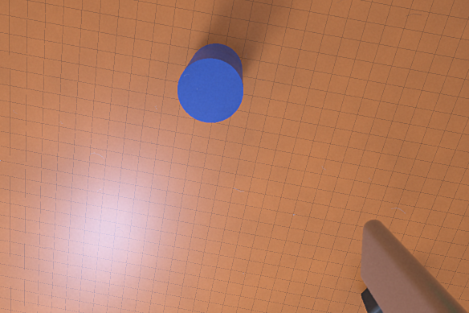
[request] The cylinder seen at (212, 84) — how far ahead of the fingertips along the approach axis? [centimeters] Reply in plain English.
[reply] The fingertips would come level with the cylinder seen at (212, 84) after a forward move of 15.1cm.
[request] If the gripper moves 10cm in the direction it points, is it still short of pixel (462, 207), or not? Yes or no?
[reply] yes
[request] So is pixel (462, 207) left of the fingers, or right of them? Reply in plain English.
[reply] To reach pixel (462, 207), the hand has to go right.
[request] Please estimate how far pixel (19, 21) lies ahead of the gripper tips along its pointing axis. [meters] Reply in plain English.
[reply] Pixel (19, 21) lies ahead of the gripper tips, along the gripper axis, by 0.219m.
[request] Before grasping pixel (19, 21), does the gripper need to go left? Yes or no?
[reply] yes
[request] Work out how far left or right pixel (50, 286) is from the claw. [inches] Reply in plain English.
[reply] Measured left/right from the fingertips, pixel (50, 286) sits 6.0in left.
